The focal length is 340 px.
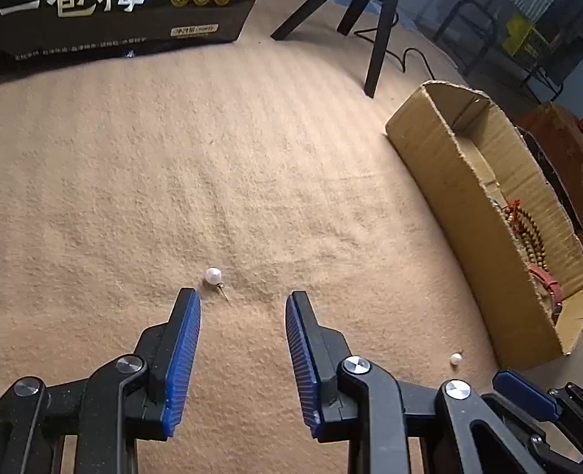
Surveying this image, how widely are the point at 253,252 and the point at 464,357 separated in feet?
0.583

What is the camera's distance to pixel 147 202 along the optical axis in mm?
181

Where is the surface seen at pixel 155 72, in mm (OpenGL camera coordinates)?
(-104, 129, -231)

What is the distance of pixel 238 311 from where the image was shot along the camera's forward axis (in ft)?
0.574

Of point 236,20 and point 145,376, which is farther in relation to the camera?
point 236,20

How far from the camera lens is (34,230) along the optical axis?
0.143 metres

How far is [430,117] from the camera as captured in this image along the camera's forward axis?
0.250 metres

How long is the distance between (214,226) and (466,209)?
189 mm

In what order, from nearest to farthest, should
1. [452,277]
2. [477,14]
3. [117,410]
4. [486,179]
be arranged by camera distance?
[117,410] → [452,277] → [486,179] → [477,14]

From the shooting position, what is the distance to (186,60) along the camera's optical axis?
0.252 m

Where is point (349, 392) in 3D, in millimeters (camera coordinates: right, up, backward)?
(15, -38, -78)

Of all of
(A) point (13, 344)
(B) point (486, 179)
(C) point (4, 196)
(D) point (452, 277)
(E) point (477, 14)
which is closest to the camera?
(A) point (13, 344)

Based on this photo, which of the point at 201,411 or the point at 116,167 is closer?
the point at 201,411

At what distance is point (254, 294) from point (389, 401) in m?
0.121

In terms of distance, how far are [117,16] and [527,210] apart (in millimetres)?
450

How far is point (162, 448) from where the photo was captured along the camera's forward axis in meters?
0.128

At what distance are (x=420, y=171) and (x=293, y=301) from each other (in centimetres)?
21.3

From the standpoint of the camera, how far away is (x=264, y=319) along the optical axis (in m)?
0.178

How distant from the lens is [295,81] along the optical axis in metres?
0.294

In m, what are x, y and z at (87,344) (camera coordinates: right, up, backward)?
(-0.093, -0.053, -0.135)

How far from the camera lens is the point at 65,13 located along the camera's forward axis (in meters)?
0.161

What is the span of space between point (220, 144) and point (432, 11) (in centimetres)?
226.8

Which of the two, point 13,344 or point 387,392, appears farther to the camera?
point 13,344
